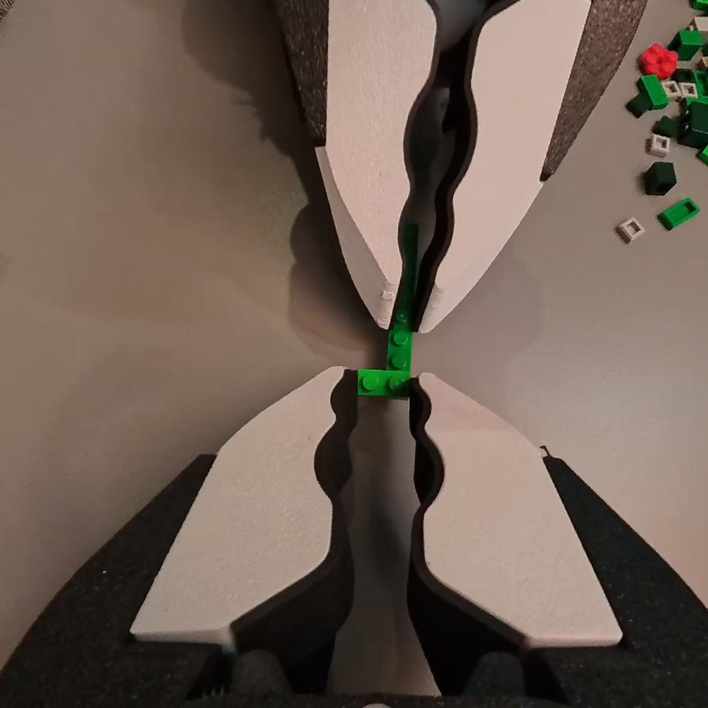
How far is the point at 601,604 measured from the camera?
0.199 feet

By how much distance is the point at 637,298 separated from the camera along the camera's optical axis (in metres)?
0.181

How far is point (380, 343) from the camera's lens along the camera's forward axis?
170mm

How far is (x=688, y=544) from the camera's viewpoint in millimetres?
147

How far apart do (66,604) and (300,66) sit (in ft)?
0.408

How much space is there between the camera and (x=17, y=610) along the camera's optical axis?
0.440 ft

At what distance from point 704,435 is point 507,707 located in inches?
6.39

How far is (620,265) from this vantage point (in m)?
0.187

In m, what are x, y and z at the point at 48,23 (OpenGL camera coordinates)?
(-0.120, 0.128, -0.213)

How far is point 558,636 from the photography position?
0.185 ft

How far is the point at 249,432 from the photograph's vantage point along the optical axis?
10.1cm

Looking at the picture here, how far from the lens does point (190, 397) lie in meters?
0.160

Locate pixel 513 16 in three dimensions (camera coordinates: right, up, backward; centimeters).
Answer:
(4.0, 8.1, -12.3)

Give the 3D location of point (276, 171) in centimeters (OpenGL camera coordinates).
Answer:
(-2.9, 6.8, -19.4)

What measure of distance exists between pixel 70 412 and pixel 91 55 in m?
0.146

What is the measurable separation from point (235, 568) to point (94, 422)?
4.30 inches
